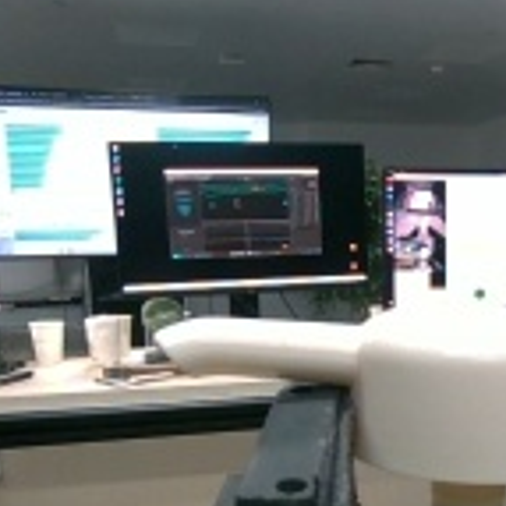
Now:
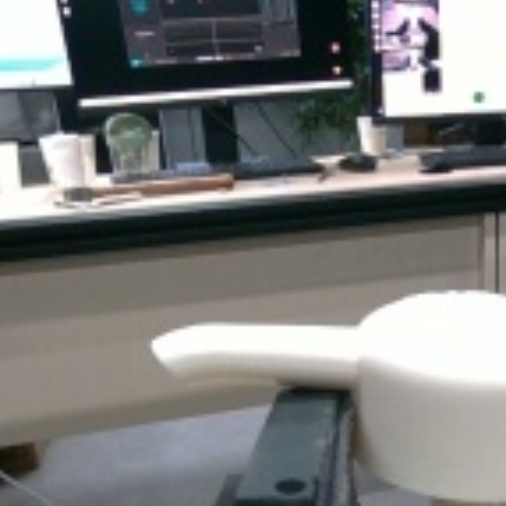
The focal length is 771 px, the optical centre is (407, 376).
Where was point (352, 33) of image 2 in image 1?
[368, 235]
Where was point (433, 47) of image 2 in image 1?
[439, 251]
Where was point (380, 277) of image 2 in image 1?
hidden
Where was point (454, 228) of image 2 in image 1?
hidden
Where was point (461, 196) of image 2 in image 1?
hidden
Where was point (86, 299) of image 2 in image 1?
[114, 466]
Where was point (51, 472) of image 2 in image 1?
out of view
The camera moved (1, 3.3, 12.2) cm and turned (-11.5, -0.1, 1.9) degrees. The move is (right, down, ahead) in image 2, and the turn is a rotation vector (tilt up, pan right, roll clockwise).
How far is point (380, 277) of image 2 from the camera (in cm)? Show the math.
In image 1: hidden, so can't triangulate
Depth ≈ 150.6 cm
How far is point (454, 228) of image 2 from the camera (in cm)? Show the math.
In image 1: hidden, so can't triangulate
Depth ≈ 151.8 cm
